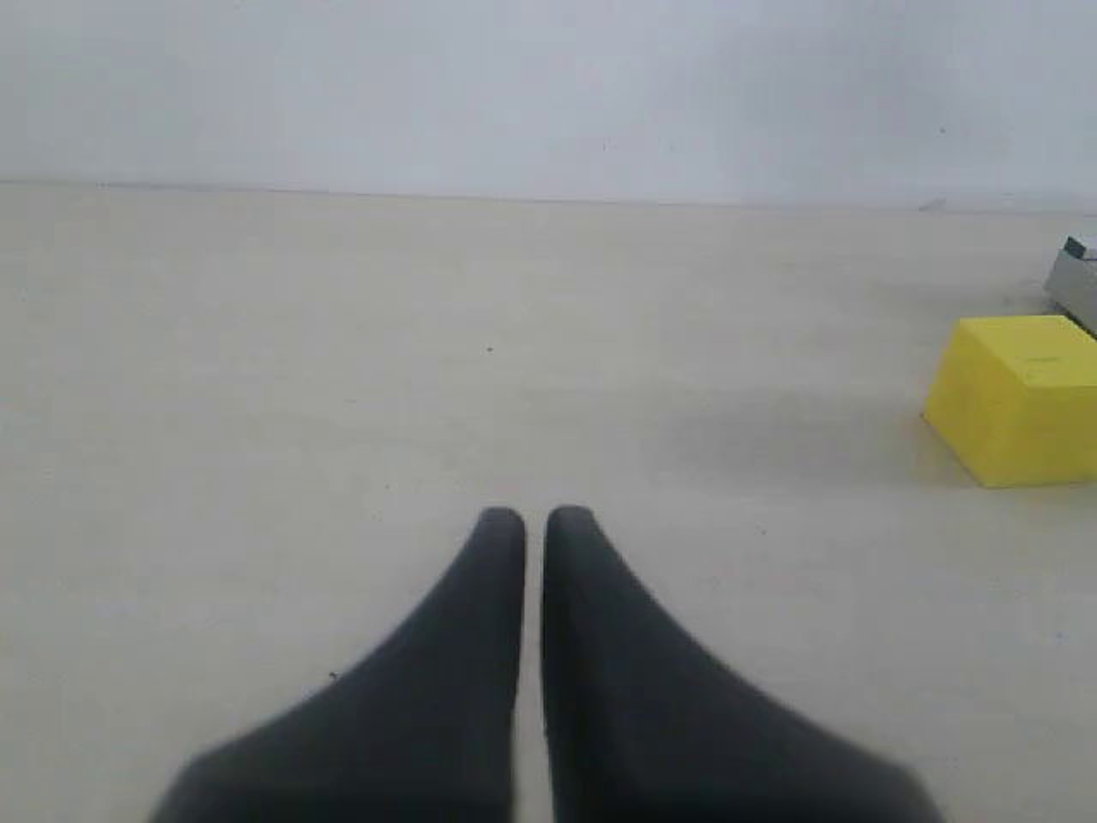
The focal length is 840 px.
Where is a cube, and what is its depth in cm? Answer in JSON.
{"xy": [1012, 403], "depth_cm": 39.7}
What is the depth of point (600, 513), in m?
0.391
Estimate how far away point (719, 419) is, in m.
0.457
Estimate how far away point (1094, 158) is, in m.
0.692
